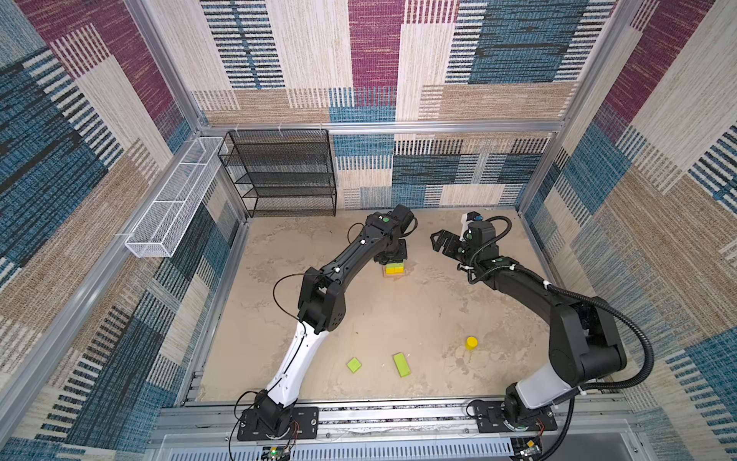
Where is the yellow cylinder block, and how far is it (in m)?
(472, 342), 0.859 m
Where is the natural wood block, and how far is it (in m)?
(385, 274), 1.023 m
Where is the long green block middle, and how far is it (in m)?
(402, 364), 0.835 m
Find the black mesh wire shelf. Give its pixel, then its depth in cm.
(280, 172), 112.0 cm
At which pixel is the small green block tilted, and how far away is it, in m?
(354, 364), 0.834 m
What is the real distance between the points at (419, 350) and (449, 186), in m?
0.658
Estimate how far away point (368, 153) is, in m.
1.062
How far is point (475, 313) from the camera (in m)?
0.941
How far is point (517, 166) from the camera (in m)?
1.117
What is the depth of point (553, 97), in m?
0.907
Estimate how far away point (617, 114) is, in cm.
77.7
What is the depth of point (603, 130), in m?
0.822
